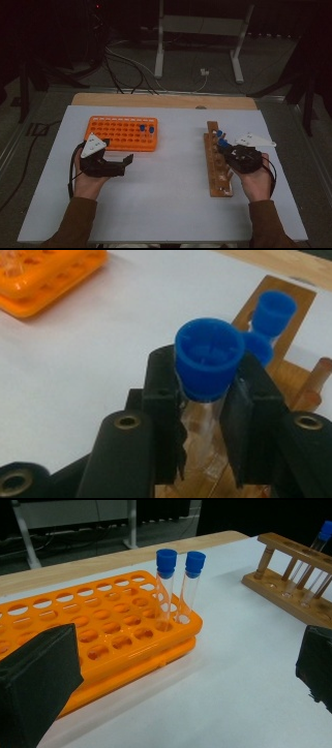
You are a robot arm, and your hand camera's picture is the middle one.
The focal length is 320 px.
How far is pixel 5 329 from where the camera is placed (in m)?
0.293

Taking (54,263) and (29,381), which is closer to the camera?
(29,381)

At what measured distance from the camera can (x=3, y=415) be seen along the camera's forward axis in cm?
23.9

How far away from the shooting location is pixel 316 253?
1.509 m

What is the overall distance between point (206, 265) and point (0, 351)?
0.772ft

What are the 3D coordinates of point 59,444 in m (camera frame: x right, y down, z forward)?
(-0.075, 0.049, 0.226)

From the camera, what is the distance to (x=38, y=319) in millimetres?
303

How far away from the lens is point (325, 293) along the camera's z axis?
13.20 inches

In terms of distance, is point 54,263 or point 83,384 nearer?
point 83,384

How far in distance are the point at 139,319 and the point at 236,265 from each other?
0.468 ft

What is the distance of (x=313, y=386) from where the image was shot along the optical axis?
193mm

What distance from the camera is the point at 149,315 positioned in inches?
12.16

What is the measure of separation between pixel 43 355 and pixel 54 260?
0.286 ft

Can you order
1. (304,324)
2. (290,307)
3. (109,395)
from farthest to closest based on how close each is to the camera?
(304,324)
(109,395)
(290,307)

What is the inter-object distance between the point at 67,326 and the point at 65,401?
0.274ft

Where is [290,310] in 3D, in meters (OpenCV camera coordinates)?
(0.052, -0.027, 0.131)

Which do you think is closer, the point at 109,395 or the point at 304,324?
the point at 109,395

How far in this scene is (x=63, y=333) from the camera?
291mm

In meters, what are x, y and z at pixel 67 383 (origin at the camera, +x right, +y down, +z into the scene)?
(-0.079, 0.007, 0.258)

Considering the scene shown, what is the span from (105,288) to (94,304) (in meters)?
0.027

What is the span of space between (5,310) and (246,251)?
306mm

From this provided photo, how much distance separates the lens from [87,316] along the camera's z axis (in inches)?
12.06

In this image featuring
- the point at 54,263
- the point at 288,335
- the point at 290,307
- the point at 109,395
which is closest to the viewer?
the point at 290,307
